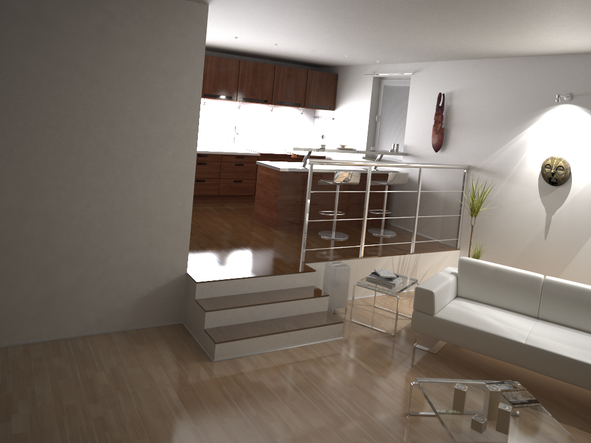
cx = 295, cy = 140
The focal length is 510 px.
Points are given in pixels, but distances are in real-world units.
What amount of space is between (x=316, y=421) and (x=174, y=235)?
6.31 ft

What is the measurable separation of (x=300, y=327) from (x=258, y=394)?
85cm

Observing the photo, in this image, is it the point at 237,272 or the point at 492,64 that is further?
the point at 492,64

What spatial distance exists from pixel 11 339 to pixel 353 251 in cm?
337

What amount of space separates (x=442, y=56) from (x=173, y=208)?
3.76 m

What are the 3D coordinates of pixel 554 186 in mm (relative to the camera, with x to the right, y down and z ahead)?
(2694, 478, 5261)

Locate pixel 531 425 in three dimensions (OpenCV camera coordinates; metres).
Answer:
(1.38, 1.67, 2.96)

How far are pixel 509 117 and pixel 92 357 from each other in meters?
4.81

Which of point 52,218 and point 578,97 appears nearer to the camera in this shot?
point 52,218

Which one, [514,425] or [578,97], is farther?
[578,97]

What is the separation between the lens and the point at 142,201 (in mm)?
4219

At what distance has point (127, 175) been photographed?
413cm

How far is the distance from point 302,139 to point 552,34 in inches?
213

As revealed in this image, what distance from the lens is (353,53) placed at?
266 inches

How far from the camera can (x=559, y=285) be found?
4.27m

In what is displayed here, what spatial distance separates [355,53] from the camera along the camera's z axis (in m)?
6.75

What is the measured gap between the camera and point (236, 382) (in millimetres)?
3595

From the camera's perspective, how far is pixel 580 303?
4.15 meters

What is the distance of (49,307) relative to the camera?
393cm

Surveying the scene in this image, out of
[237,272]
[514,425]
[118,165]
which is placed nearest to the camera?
[514,425]

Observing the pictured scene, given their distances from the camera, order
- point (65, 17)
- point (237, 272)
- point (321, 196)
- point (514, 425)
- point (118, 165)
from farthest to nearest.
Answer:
1. point (321, 196)
2. point (237, 272)
3. point (118, 165)
4. point (65, 17)
5. point (514, 425)

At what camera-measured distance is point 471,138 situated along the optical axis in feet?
20.4

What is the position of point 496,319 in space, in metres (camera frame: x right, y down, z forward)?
(1.66, 1.48, 4.16)
